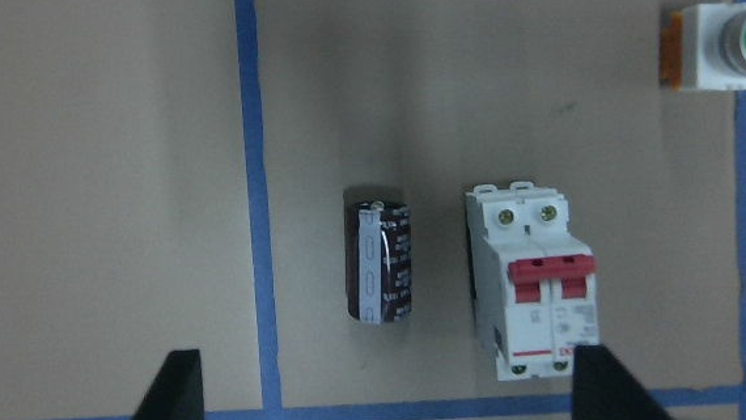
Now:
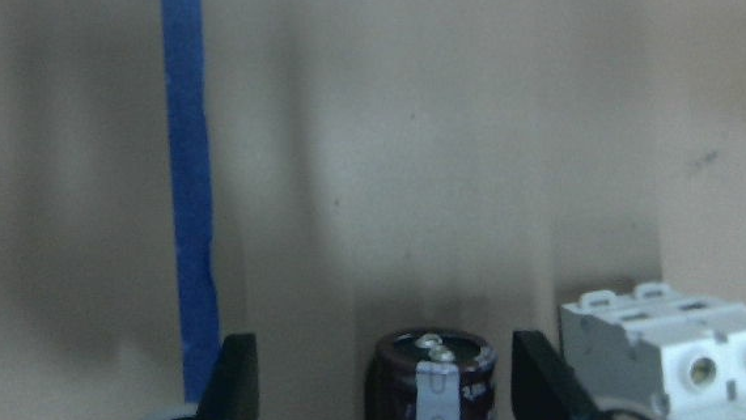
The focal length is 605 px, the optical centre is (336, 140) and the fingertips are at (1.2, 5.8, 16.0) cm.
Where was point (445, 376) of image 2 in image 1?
[373, 215]
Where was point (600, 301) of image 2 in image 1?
[485, 190]
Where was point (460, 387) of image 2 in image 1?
[380, 221]
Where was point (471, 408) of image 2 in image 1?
[388, 233]
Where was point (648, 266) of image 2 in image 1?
[526, 173]
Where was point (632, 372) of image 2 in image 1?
[478, 219]
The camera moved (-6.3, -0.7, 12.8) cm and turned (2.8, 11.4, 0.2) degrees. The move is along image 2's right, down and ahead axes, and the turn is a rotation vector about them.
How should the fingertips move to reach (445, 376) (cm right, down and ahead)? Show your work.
Same point in image 1: (373, 215)
Lens distortion: small
With the camera's turn undone = (373, 215) rotated by (-2.8, -11.4, -0.2) degrees = (252, 246)
Shift in x = 252 - 445 = -193 px
Pixels from centre = 252 - 336 = -84 px
Depth = (focal length * move right - pixels from centre * move ahead) / shift = (605 * (-6.3) - (-84) * 12.8) / (-193) = (-3811.5 - (-1075.2)) / (-193) = -2736.3 / (-193) = 14.2 cm
Right of the camera = (x - centre x) * depth / focal length = (445 - 336) * 14.2 / 605 = 2.6 cm
Down from the camera = (y - centre y) * depth / focal length = (376 - 140) * 14.2 / 605 = 5.5 cm
From the fingertips = (right, down, depth) - fingertips = (2.6, 5.5, 14.2) - (1.2, 5.8, 16.0) = (1.4, -0.3, -1.8) cm
Between the fingers? yes
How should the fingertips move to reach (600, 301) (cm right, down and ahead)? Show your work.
Same point in image 1: (485, 190)
Lens distortion: small
With the camera's turn undone = (485, 190) rotated by (-2.8, -11.4, -0.2) degrees = (362, 218)
Shift in x = 362 - 600 = -238 px
Pixels from centre = 362 - 336 = 26 px
Depth = (focal length * move right - pixels from centre * move ahead) / shift = (605 * (-6.3) - 26 * 12.8) / (-238) = (-3811.5 - 332.8) / (-238) = -4144.3 / (-238) = 17.4 cm
Right of the camera = (x - centre x) * depth / focal length = (600 - 336) * 17.4 / 605 = 7.6 cm
Down from the camera = (y - centre y) * depth / focal length = (301 - 140) * 17.4 / 605 = 4.6 cm
From the fingertips = (right, down, depth) - fingertips = (7.6, 4.6, 17.4) - (1.2, 5.8, 16.0) = (6.4, -1.2, 1.4) cm
Between the fingers? no
